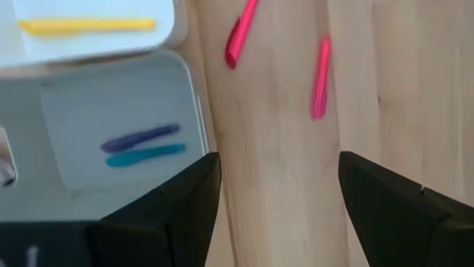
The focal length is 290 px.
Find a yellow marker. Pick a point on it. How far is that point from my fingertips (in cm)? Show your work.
Where the fingertips would meet: at (282, 167), depth ≈ 11.0 cm
Yellow marker: at (87, 24), depth ≈ 29.3 cm
Ahead = object depth − fingertip depth = 29.3 − 11.0 = 18.3 cm
Right of the fingertips ≈ -18.6 cm
Down from the fingertips ≈ -11.6 cm
Total distance = √(ahead² + right² + down²) = √(18.3² + (-18.6)² + (-11.6)²) = 28.6 cm
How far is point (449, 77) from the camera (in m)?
0.31
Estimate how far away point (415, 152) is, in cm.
32.2
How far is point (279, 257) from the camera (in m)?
0.34
